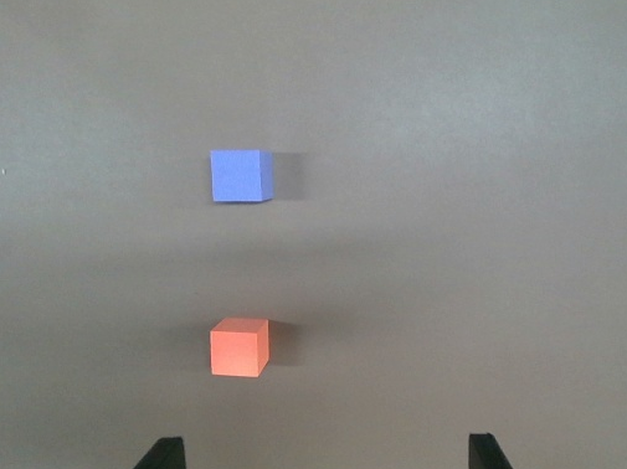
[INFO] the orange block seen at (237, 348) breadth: 79 mm
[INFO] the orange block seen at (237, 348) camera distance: 622 mm
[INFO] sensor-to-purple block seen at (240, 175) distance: 574 mm
